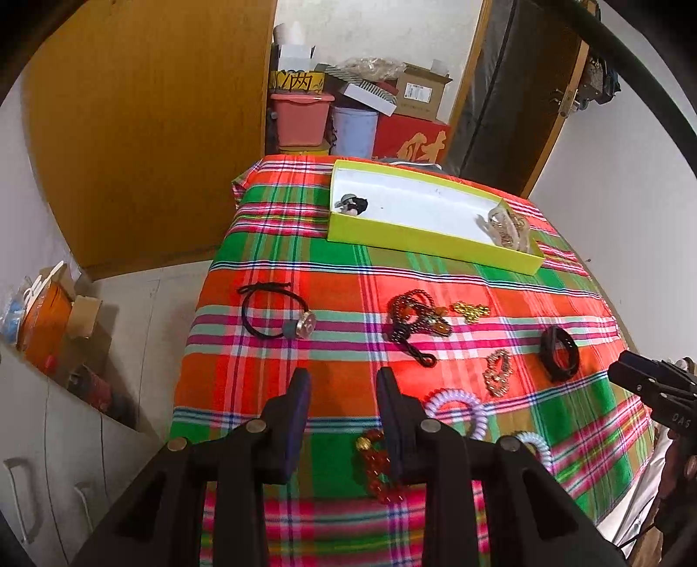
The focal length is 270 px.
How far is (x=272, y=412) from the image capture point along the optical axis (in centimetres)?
8.5

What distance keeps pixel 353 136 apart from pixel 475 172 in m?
1.326

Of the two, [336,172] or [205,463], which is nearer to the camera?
[205,463]

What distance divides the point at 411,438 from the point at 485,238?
13.09 inches

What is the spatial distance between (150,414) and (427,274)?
0.740 metres

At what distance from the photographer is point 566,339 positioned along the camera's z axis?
0.225 meters

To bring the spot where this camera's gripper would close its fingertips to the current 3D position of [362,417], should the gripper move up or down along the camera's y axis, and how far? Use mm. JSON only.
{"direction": "down", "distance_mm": 39}

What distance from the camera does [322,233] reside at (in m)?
0.276

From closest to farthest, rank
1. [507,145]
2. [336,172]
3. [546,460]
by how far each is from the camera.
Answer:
[546,460]
[336,172]
[507,145]

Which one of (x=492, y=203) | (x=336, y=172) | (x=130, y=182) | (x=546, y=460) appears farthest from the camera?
(x=130, y=182)

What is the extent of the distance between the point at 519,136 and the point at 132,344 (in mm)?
2566

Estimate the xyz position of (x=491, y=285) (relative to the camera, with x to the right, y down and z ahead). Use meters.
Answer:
(0.163, -0.021, 0.269)

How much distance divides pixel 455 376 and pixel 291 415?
0.501 ft

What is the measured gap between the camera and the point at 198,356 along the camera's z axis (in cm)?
17.0

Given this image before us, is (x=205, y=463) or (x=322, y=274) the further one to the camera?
(x=322, y=274)

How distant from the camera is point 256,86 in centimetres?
47.2

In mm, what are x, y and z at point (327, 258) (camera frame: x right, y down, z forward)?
(-17, -42, 249)

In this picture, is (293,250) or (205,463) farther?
(293,250)

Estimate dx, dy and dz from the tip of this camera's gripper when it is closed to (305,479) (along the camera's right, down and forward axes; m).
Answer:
(-0.024, 0.069, 0.003)

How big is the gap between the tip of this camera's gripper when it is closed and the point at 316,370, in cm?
5.5

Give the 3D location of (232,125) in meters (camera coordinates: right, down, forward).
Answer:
(-0.293, -0.461, 0.536)

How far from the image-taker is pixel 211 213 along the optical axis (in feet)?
2.399

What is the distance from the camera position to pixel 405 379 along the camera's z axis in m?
0.185

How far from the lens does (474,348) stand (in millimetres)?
212

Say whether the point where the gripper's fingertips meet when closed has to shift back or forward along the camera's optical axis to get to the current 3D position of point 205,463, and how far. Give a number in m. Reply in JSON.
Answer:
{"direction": "back", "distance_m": 0.068}

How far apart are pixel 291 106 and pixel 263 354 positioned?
886mm

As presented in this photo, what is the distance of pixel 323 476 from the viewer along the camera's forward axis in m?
0.137
